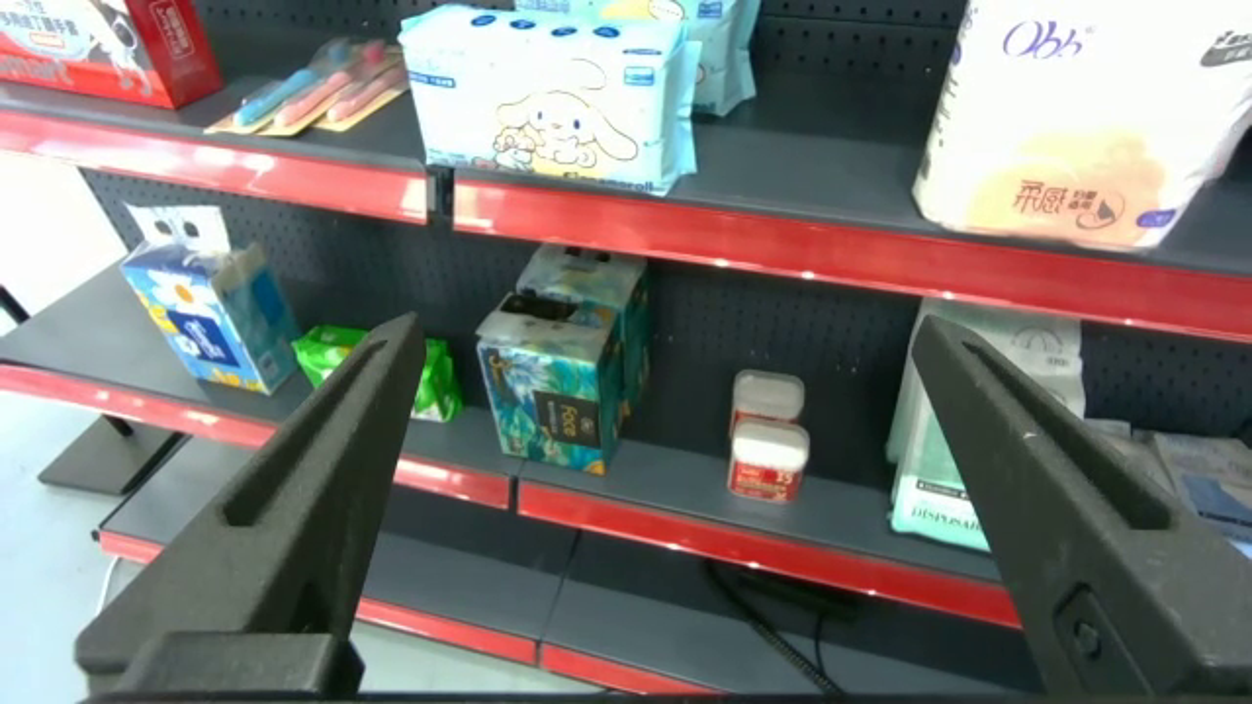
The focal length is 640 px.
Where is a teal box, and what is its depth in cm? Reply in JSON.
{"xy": [550, 362], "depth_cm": 65.9}
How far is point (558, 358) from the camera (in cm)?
65.2
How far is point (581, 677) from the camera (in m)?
0.988
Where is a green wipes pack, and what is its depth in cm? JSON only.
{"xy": [323, 349], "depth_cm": 77.4}
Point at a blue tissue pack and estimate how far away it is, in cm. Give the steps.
Position in the image: (554, 90)
Opposite edges: (411, 86), (689, 111)
Apparent span = sqrt((689 - 411)^2 + (111 - 86)^2) = 279 px
Physical span ≈ 20.4 cm
Distance = focal length * physical span / apparent span = 640 * 20.4 / 279 = 46.8 cm
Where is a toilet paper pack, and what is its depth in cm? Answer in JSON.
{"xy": [1088, 126], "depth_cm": 37.7}
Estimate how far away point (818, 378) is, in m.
0.876
